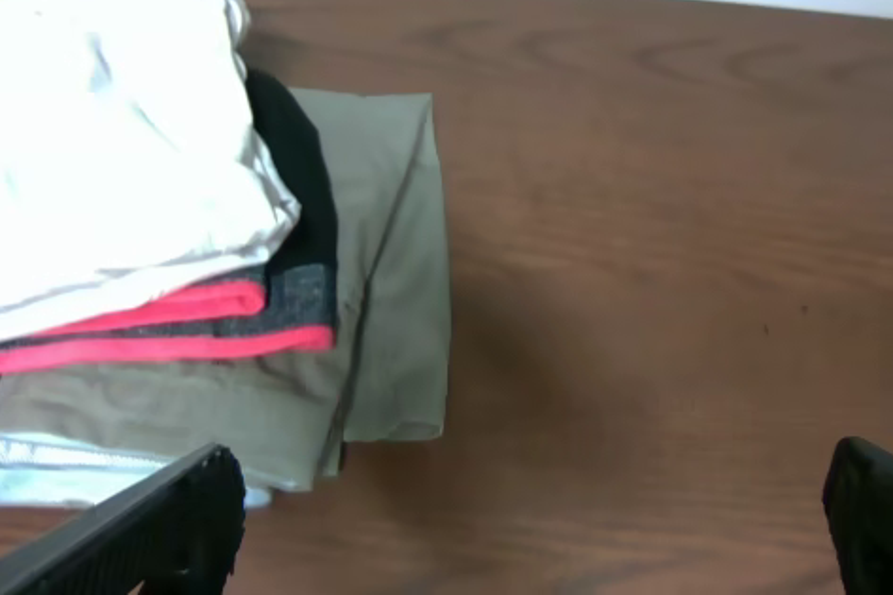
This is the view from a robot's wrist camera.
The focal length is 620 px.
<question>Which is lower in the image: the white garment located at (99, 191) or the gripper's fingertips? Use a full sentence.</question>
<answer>In the image, the gripper's fingertips appear lower than the white garment located at (99, 191).</answer>
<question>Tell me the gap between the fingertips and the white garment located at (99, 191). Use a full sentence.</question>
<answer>The straight-line distance between the gripper tips and the white garment located at (99, 191) is 27.3 cm.</answer>
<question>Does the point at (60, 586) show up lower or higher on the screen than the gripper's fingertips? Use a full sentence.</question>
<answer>In the photo, the point at (60, 586) appears lower than the gripper's fingertips.</answer>
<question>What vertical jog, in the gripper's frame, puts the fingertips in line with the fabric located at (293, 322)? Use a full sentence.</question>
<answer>The up/down move of the end effector in its own frame that lines it up with the fabric located at (293, 322) is 10.2 cm down.</answer>
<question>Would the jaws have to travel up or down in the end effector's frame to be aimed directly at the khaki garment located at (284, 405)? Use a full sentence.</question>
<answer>For pointing at the khaki garment located at (284, 405), the required vertical shift in the gripper frame is down.</answer>
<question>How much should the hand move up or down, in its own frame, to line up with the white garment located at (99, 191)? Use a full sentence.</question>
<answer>In the gripper frame, the vertical correction needed to align with the white garment located at (99, 191) is 2.4 cm down.</answer>
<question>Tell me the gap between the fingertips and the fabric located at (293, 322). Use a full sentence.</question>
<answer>The straight-line distance between the gripper tips and the fabric located at (293, 322) is 25.9 cm.</answer>
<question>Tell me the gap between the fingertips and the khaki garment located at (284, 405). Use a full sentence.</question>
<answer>The straight-line distance between the gripper tips and the khaki garment located at (284, 405) is 25.3 cm.</answer>
